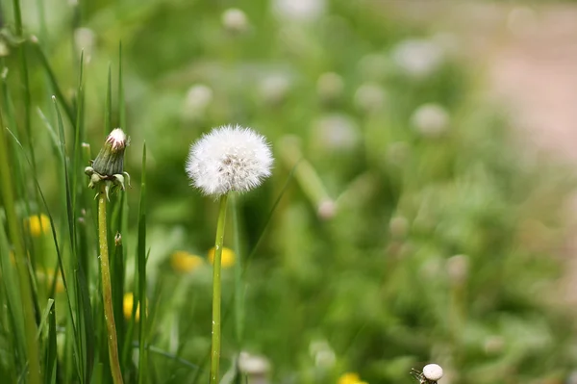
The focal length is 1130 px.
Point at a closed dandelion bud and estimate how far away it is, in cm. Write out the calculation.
Pixel: (110, 162)
Edges: (107, 195), (120, 129)
Apparent span = √((120 − 107)² + (195 − 129)²) = 67 px
Physical span ≈ 3.0 cm
Depth = focal length × physical span / apparent span = 1130 × 3.0 / 67 = 50.6 cm
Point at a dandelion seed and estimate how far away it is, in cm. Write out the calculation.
Pixel: (229, 161)
Edges: (186, 169), (270, 152)
Apparent span = √((270 − 186)² + (169 − 152)²) = 86 px
Physical span ≈ 4.0 cm
Depth = focal length × physical span / apparent span = 1130 × 4.0 / 86 = 52.6 cm
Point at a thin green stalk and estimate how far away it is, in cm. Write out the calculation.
Pixel: (237, 276)
Edges: (235, 193), (238, 347)
Apparent span = √((238 − 235)² + (347 − 193)²) = 154 px
Physical span ≈ 7.9 cm
Depth = focal length × physical span / apparent span = 1130 × 7.9 / 154 = 58.0 cm
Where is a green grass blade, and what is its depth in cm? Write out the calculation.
Pixel: (121, 93)
Edges: (119, 42), (127, 134)
Apparent span = √((127 − 119)² + (134 − 42)²) = 92 px
Physical span ≈ 4.9 cm
Depth = focal length × physical span / apparent span = 1130 × 4.9 / 92 = 60.2 cm
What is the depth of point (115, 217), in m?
0.592
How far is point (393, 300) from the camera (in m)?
0.904
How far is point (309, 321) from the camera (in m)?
0.867
